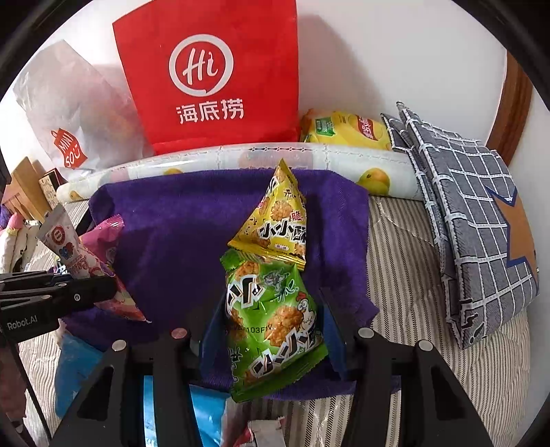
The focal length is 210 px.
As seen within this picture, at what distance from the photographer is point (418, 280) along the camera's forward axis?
7.00 inches

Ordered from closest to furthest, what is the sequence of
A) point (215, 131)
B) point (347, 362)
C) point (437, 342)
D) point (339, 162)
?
point (347, 362) → point (437, 342) → point (339, 162) → point (215, 131)

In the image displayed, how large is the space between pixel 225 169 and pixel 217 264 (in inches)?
4.38

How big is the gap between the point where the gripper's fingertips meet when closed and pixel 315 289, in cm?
5.3

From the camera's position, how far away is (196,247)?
0.206 meters

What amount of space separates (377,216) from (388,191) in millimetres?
36

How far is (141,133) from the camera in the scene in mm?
280

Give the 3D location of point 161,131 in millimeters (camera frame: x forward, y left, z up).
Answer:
(250, 163, 159)

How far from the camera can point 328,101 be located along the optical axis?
0.298 metres

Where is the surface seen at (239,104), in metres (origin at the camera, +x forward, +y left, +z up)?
(0.213, 0.039, 0.160)

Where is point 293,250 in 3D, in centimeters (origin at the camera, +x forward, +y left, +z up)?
(17.5, -1.8, -1.0)

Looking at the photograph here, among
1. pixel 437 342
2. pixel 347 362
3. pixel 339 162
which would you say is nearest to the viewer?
pixel 347 362

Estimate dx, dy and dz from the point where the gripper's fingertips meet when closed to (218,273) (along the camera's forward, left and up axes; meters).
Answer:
(0.058, 0.050, 0.005)

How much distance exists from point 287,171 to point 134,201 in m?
0.219

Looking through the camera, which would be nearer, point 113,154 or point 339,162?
point 339,162

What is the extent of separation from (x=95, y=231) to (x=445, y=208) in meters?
0.354

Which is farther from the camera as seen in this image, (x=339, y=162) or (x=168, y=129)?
(x=168, y=129)

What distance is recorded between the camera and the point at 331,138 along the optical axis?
25.4cm

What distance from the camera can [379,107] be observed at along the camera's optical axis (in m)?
0.286

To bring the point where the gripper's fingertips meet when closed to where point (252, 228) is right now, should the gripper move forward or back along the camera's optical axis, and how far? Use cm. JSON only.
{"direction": "forward", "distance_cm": 5.7}

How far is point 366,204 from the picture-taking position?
8.22 inches

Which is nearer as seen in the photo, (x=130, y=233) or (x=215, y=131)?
(x=130, y=233)

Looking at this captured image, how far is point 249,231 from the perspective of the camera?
7.39 inches

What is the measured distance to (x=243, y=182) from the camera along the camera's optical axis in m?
0.230

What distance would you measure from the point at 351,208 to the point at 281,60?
174mm

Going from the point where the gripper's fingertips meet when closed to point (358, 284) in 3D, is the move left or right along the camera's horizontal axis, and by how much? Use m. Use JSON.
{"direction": "right", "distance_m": 0.060}

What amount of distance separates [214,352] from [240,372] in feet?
0.054
